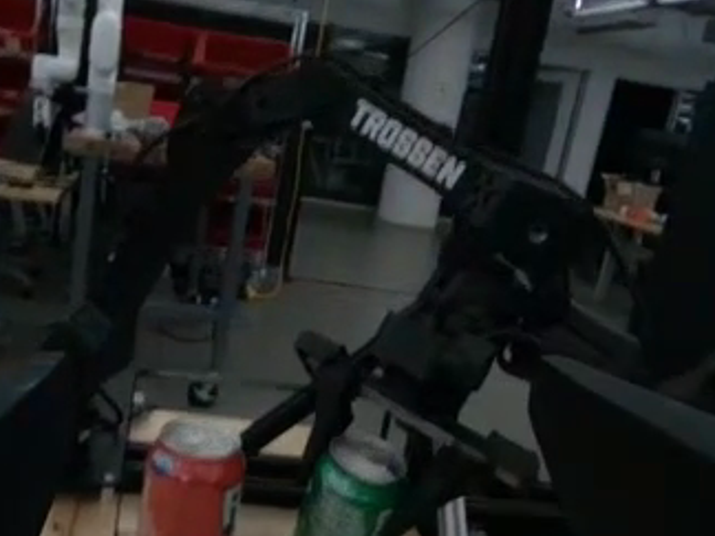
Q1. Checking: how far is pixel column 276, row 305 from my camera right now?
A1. About 166.7 inches.

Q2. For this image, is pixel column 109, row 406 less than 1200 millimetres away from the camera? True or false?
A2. true

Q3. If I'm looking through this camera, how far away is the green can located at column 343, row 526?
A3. Looks like 18.6 inches.

